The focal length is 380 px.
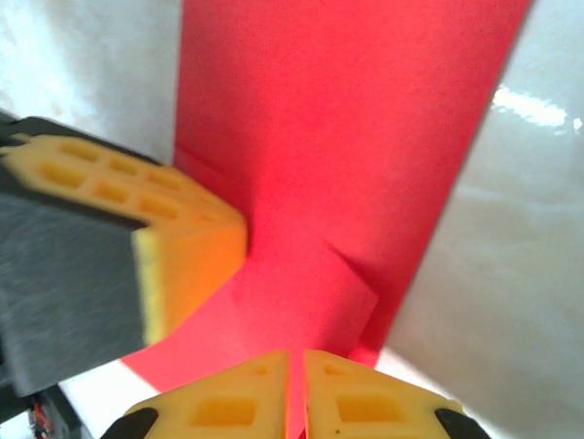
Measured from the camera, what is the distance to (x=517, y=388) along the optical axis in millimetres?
78

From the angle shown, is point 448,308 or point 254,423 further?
point 448,308

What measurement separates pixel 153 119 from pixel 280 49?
66mm

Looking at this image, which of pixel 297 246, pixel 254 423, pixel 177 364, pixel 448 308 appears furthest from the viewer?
pixel 177 364

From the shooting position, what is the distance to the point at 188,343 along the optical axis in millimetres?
165

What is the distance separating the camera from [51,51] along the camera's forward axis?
182mm

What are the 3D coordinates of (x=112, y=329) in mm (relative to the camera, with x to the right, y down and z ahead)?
(-41, 25, 87)

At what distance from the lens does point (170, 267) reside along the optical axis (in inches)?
3.66

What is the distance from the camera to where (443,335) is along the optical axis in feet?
0.28

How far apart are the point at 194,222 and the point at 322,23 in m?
0.06

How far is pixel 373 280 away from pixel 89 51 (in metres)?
0.15

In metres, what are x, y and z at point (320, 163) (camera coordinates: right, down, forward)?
(0.007, -0.014, 0.097)

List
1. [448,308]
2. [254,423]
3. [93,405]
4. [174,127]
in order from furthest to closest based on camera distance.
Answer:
[93,405], [174,127], [448,308], [254,423]

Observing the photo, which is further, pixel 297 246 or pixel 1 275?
pixel 297 246

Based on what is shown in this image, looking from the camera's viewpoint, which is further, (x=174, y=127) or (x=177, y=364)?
(x=177, y=364)

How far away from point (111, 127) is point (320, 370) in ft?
0.45

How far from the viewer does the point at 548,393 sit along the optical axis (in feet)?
0.24

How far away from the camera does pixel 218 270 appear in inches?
4.38

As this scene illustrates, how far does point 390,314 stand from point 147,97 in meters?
0.11

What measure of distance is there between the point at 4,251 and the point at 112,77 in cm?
10.0

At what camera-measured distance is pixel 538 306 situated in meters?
0.07

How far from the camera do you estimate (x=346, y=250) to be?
0.10 m

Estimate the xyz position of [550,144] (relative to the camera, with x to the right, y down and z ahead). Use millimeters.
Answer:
(45, -13, 65)
